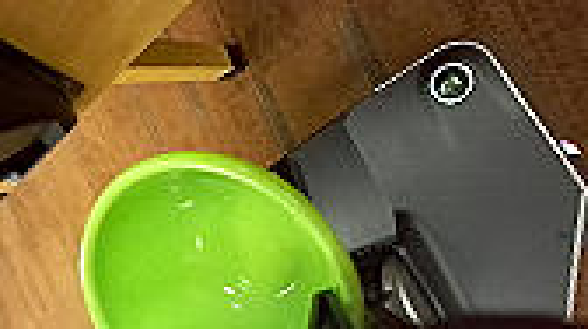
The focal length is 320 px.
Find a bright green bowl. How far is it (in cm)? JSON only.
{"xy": [211, 253], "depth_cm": 17.2}
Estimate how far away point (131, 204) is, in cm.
14.8
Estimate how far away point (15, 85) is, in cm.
16.1
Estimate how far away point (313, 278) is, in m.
0.15
